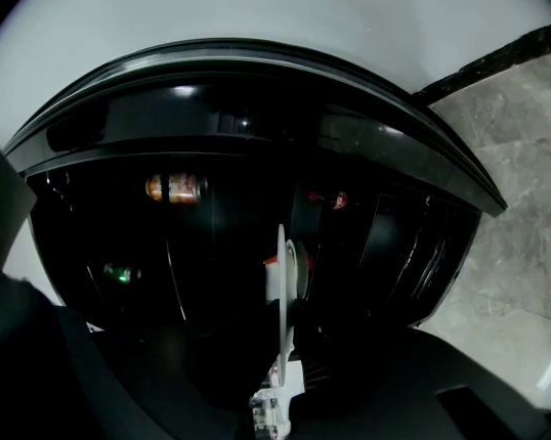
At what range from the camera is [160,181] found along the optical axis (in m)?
0.246

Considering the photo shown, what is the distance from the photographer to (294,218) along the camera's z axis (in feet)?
1.300

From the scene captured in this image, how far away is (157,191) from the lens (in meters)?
0.253

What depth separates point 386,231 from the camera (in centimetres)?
35.4

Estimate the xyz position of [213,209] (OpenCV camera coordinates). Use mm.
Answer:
(-149, -26, 364)

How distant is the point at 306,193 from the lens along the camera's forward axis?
0.376 m

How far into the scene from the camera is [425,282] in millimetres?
276

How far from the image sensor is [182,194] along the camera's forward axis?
0.260 m

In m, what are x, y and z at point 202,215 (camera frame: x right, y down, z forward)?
(-0.178, -0.012, 0.363)

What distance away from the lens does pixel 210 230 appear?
1.243ft

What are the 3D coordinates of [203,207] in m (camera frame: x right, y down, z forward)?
(-0.173, -0.031, 0.357)

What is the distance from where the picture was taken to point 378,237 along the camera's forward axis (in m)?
0.357
